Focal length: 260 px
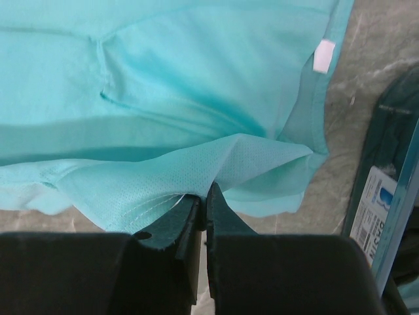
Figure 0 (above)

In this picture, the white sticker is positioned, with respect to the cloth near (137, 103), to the right.
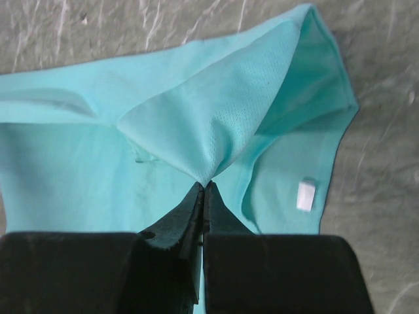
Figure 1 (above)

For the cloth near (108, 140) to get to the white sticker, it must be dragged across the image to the right.
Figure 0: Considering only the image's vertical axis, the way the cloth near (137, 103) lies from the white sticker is down.
